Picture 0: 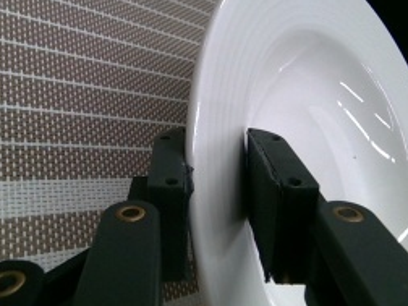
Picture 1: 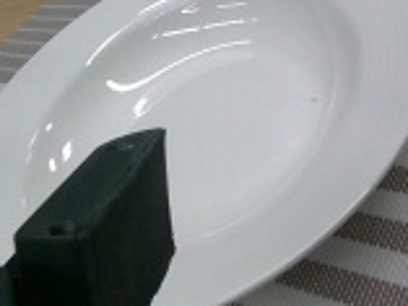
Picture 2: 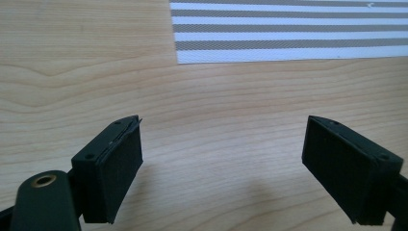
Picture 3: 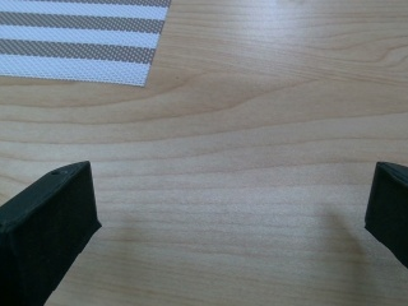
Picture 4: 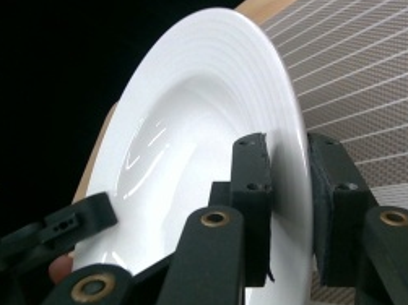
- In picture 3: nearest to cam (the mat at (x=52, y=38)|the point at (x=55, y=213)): the point at (x=55, y=213)
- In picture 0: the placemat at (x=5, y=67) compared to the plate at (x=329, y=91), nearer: the placemat
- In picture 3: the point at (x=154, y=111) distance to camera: 131 millimeters
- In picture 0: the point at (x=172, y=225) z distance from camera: 79 millimeters
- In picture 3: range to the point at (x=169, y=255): 102 millimeters
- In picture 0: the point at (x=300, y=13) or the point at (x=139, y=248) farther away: the point at (x=300, y=13)
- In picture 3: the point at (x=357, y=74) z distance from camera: 136 millimeters
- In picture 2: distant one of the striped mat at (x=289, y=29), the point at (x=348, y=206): the striped mat at (x=289, y=29)
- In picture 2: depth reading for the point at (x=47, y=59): 142 millimeters
